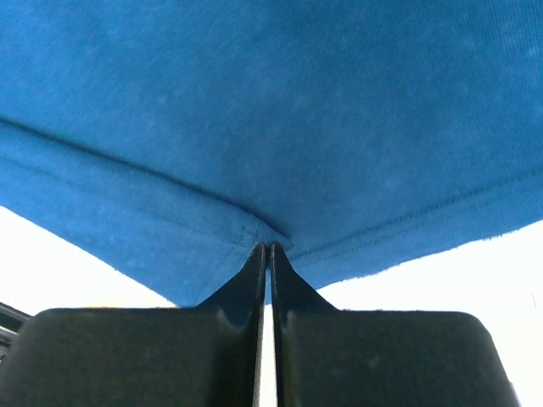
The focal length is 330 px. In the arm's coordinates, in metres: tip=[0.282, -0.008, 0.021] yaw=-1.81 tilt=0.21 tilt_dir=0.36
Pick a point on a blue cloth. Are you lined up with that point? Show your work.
Blue cloth: at (362, 135)
Going straight down, the gripper lands at: (270, 239)
Offset right in the image ≈ 0.033 m
Offset up in the image ≈ 0.054 m
Image right, in the arm's axes = (cos(yaw), sin(yaw)) = (cos(-1.81), sin(-1.81)) = (-0.237, -0.972)
Image up, in the arm's axes = (-sin(yaw), cos(yaw)) = (0.972, -0.237)
Move = offset right × image right + offset up × image up = 0.033 × (-0.237, -0.972) + 0.054 × (0.972, -0.237) = (0.045, -0.045) m
Target = tip + move = (0.282, -0.008) + (0.045, -0.045) = (0.327, -0.053) m
Length of the move = √(0.045² + (-0.045)²) = 0.064 m
Lined up (within 0.02 m)? 0.064 ≥ 0.02, so no
